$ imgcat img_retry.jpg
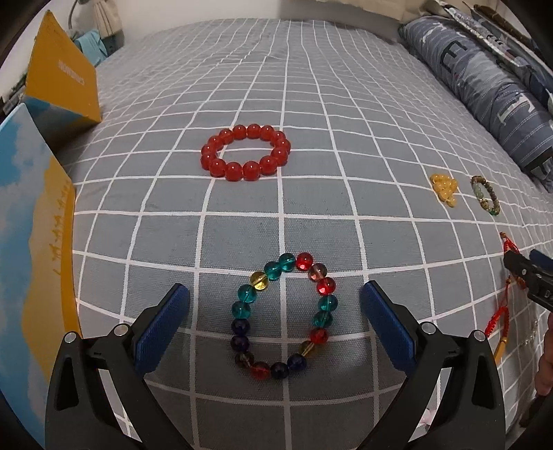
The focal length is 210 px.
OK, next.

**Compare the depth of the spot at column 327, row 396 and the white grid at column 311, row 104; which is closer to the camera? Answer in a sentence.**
Out of the spot at column 327, row 396 and the white grid at column 311, row 104, closest to the camera is the spot at column 327, row 396.

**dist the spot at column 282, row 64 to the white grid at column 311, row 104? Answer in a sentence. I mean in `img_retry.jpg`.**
Taking depth into account, the spot at column 282, row 64 and the white grid at column 311, row 104 are 213 millimetres apart.

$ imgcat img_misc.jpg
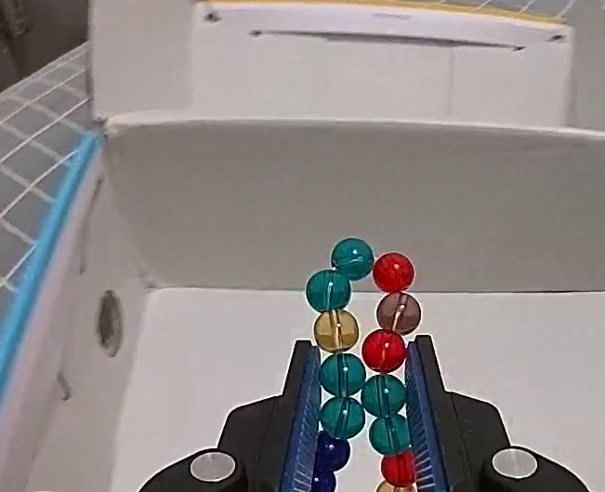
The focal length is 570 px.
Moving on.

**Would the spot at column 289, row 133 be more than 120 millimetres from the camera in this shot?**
yes

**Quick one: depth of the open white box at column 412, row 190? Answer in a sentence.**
From where the picture was taken, the open white box at column 412, row 190 is about 286 millimetres away.

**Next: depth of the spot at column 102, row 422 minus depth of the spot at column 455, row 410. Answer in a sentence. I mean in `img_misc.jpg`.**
Subtracting the depth of the spot at column 455, row 410 from that of the spot at column 102, row 422 gives 173 millimetres.

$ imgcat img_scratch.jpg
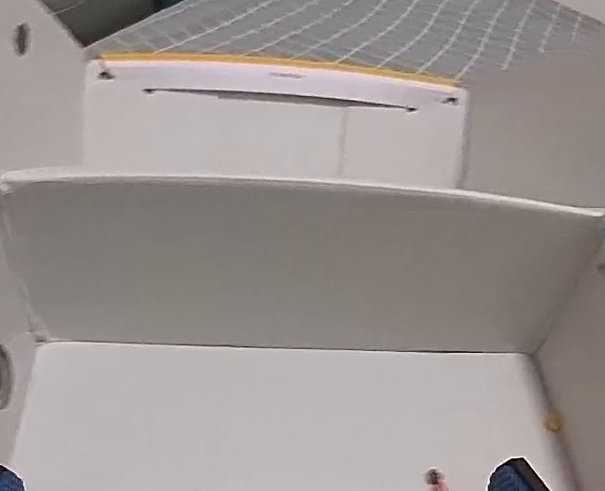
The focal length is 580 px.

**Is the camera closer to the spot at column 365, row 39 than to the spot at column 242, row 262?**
no

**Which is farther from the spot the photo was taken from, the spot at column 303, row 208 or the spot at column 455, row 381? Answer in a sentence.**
Of the two, the spot at column 303, row 208 and the spot at column 455, row 381, the farther is the spot at column 455, row 381.

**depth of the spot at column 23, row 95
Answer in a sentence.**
The spot at column 23, row 95 lies at roughly 303 millimetres from the camera.

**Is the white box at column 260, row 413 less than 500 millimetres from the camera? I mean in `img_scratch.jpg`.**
yes

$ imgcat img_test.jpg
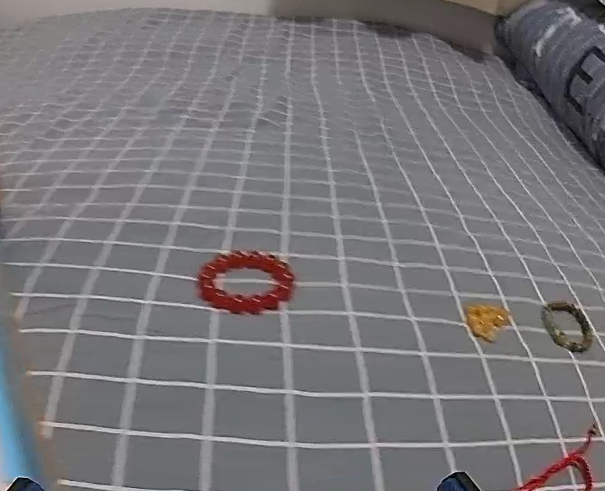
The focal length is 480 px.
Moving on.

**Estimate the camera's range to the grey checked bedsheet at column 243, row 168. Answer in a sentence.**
The grey checked bedsheet at column 243, row 168 has a depth from the camera of 554 millimetres.

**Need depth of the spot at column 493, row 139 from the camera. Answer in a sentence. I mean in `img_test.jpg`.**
The z-distance from the camera to the spot at column 493, row 139 is 803 millimetres.

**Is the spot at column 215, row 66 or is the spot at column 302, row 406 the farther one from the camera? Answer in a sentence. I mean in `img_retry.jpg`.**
From the camera's viewpoint, the farther of the spot at column 215, row 66 and the spot at column 302, row 406 is the spot at column 215, row 66.

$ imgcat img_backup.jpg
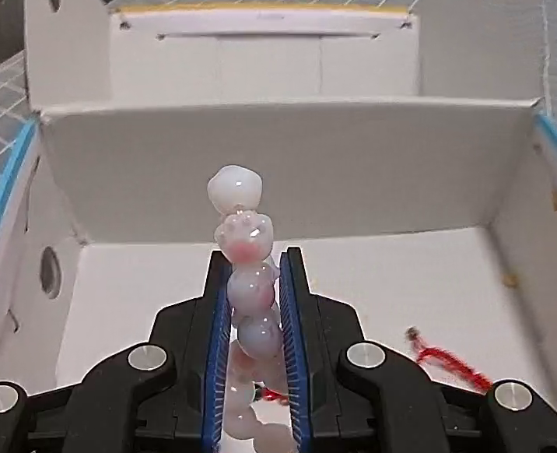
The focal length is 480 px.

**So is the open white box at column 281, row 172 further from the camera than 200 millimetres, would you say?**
yes

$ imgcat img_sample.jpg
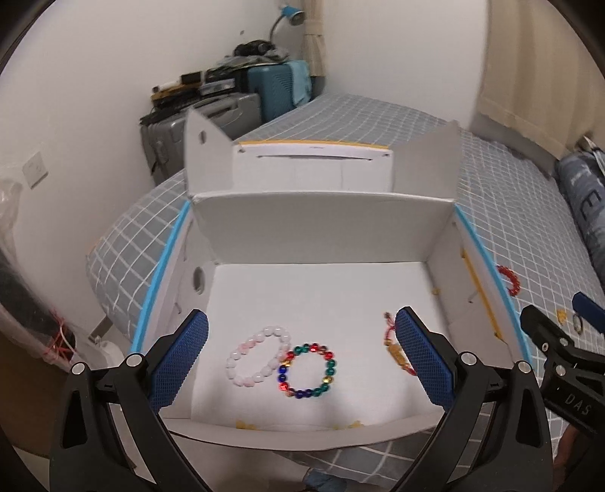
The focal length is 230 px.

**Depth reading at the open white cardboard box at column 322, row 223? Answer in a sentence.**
Relative to the camera, the open white cardboard box at column 322, row 223 sits at a depth of 279 millimetres.

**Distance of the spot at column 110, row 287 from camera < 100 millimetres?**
no

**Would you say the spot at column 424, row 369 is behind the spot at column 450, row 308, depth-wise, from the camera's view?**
no

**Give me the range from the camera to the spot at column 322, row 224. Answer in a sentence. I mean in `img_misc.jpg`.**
The camera depth at the spot at column 322, row 224 is 305 millimetres.

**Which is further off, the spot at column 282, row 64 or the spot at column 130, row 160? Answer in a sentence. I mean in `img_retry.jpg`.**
Comparing how far the spot at column 282, row 64 and the spot at column 130, row 160 are from the camera, the farther is the spot at column 282, row 64.

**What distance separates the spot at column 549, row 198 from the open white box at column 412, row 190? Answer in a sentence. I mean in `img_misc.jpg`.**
The vector from the spot at column 549, row 198 to the open white box at column 412, row 190 has a length of 76 millimetres.

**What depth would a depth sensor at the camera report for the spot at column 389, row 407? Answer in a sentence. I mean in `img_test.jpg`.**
Measured from the camera, the spot at column 389, row 407 is 295 millimetres away.

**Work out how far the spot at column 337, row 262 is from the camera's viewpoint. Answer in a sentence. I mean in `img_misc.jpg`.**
Seen from the camera, the spot at column 337, row 262 lies at a depth of 133 millimetres.

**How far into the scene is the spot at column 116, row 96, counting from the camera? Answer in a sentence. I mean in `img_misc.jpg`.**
The range from the camera to the spot at column 116, row 96 is 288 millimetres.

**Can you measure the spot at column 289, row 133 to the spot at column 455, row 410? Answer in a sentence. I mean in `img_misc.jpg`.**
The actual distance between the spot at column 289, row 133 and the spot at column 455, row 410 is close to 195 millimetres.

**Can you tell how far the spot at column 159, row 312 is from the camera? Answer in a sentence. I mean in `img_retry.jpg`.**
From the lens, the spot at column 159, row 312 is about 77 millimetres away.

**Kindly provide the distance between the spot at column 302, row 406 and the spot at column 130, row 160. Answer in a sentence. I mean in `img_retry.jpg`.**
A straight line from the spot at column 302, row 406 to the spot at column 130, row 160 would be 237 millimetres long.

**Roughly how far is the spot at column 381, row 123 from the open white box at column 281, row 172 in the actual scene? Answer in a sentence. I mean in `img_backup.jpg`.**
The spot at column 381, row 123 and the open white box at column 281, row 172 sit about 72 millimetres from each other.

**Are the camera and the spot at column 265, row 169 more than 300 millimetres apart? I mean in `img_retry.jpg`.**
no

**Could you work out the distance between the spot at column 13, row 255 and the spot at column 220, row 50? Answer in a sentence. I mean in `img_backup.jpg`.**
The actual distance between the spot at column 13, row 255 and the spot at column 220, row 50 is close to 334 millimetres.

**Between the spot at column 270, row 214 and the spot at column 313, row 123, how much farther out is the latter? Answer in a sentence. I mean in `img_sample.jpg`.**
The extra depth of the spot at column 313, row 123 over the spot at column 270, row 214 is 556 millimetres.

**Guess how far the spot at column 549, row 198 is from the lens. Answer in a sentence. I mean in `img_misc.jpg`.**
From the lens, the spot at column 549, row 198 is about 285 millimetres away.

